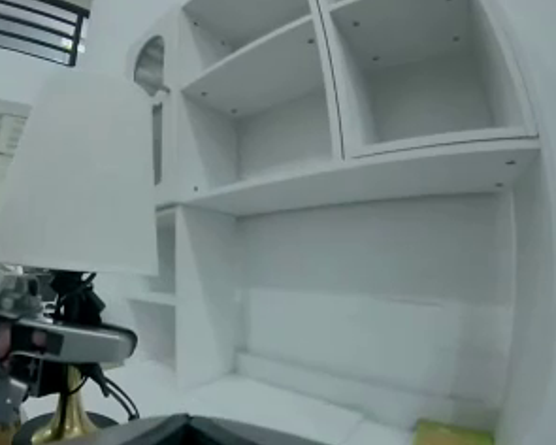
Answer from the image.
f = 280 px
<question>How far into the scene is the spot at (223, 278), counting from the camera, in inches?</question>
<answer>31.2 inches</answer>
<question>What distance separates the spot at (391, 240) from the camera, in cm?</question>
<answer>66.4 centimetres</answer>
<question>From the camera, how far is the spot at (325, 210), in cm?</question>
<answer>75.6 centimetres</answer>
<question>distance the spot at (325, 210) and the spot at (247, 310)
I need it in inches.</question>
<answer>14.6 inches</answer>
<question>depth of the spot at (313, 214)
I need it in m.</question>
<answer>0.771 metres</answer>
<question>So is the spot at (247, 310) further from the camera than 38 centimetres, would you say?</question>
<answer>yes</answer>
